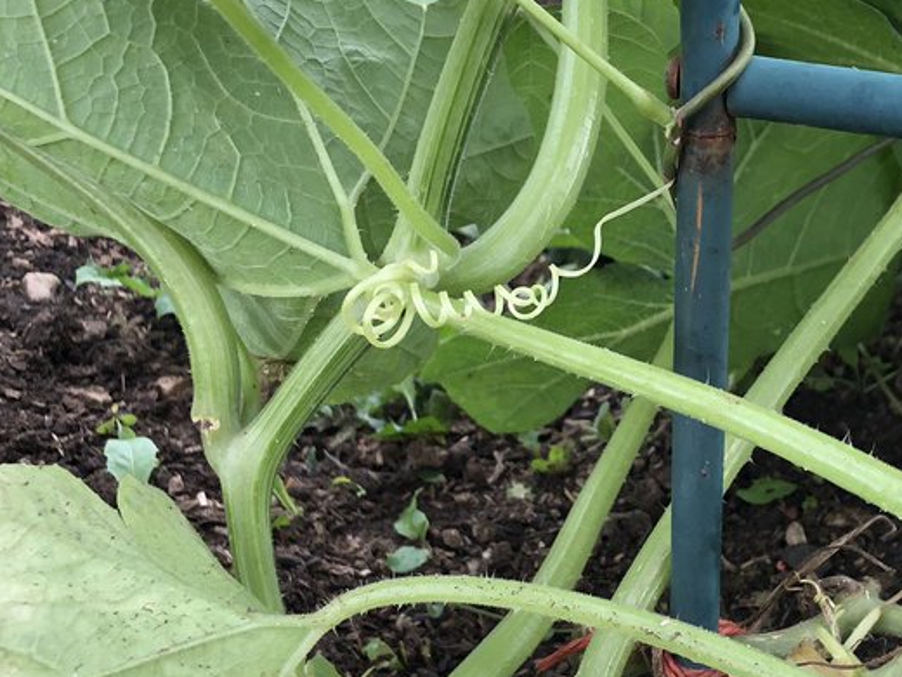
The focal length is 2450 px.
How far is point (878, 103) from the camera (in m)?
0.754
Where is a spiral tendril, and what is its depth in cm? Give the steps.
Position in the image: (444, 309)
Opposite edges: (349, 318), (665, 193)
Apparent size = √((665 − 349)² + (318 − 193)²) = 340 px
Actual size ≈ 10.3 cm
Distance = focal length × actual size ÷ apparent size = 2450 × 10.3 ÷ 340 = 74.2 cm
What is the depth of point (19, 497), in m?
0.735
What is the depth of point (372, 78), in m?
0.883
